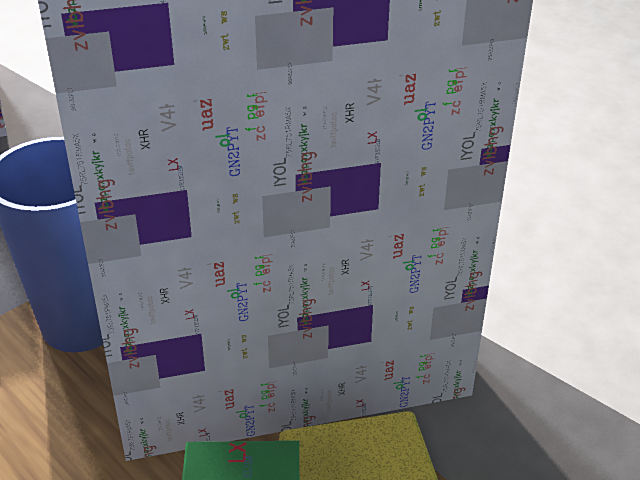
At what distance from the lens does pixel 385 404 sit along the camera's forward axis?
0.537 meters

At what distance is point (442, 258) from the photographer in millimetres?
478

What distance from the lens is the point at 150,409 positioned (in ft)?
1.622

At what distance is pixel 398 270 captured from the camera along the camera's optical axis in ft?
1.560

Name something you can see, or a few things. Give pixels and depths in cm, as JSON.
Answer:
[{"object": "cup", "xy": [49, 243], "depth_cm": 51.3}]

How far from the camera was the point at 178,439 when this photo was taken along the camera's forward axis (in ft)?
1.685

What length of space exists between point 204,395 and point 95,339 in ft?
0.352

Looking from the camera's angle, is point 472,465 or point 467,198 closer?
point 467,198

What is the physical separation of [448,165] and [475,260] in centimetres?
6.3

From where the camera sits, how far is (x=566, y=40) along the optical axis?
239.9cm

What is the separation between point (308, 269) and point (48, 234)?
144 millimetres

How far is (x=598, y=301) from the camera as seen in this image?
167.9 cm

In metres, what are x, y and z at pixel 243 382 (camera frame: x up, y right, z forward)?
(-0.072, -0.039, 0.499)

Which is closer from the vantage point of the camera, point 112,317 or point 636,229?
point 112,317

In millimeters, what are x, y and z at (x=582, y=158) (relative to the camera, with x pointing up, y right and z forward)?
(167, 537, 2010)

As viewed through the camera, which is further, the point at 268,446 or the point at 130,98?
the point at 130,98

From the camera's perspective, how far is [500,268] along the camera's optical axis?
1.744 metres

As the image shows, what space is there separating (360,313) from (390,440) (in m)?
0.063
